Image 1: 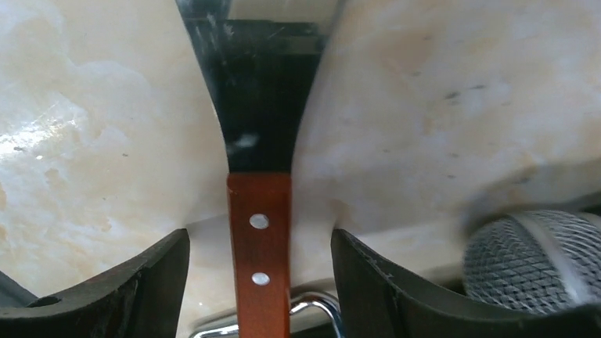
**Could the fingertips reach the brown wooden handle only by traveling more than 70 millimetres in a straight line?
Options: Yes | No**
No

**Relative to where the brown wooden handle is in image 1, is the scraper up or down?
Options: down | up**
up

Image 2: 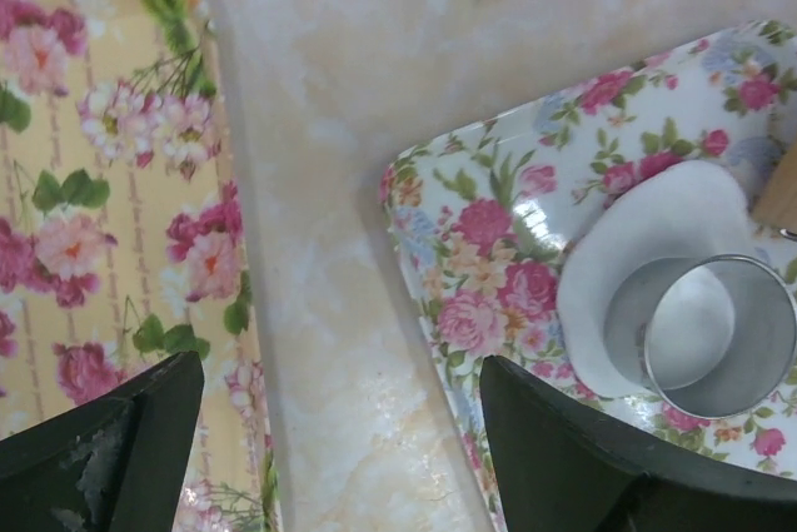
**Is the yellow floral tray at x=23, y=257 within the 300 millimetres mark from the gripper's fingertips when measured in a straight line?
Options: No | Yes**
Yes

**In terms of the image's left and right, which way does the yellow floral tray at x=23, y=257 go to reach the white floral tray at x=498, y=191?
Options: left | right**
right

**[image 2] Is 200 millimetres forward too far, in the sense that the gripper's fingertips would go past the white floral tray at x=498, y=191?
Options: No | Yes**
Yes

